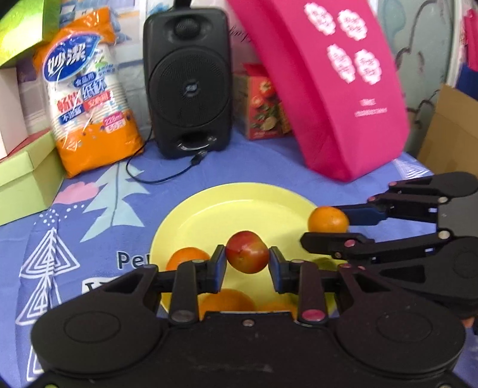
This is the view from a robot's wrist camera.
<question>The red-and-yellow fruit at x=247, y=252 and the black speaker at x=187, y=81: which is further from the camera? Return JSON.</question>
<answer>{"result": "black speaker"}</answer>
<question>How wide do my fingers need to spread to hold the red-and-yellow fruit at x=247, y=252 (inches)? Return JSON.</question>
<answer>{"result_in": 1.0}</answer>
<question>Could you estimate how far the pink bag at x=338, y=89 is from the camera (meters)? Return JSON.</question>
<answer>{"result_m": 0.278}</answer>
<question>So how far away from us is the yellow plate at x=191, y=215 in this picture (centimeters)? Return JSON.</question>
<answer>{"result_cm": 23.7}</answer>
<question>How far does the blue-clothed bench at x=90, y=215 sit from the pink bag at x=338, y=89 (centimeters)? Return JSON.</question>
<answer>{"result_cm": 37.7}</answer>
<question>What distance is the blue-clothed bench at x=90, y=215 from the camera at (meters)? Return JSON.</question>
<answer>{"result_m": 0.229}</answer>
